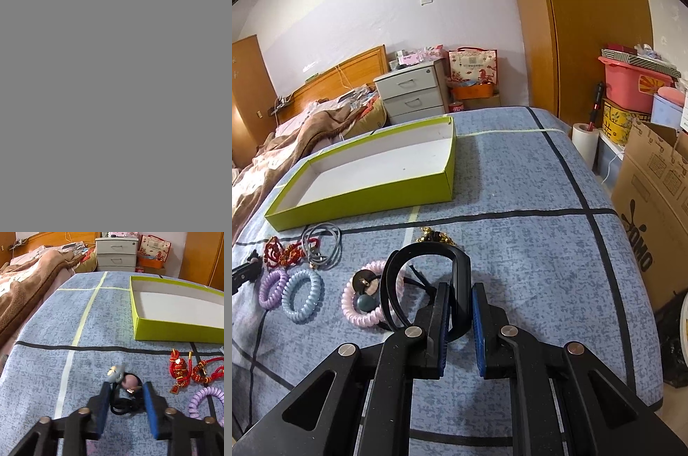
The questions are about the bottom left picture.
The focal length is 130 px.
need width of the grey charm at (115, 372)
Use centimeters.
1.6 cm

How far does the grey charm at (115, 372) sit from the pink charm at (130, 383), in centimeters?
1.6 cm

